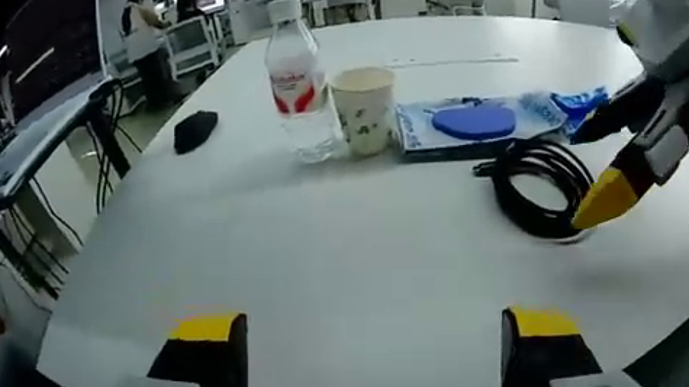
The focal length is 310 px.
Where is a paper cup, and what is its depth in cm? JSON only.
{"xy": [363, 102], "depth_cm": 28.4}
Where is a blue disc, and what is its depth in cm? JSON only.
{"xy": [473, 123], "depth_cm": 34.1}
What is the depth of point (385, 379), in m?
0.153
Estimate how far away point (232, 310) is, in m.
0.195
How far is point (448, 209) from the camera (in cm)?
25.8
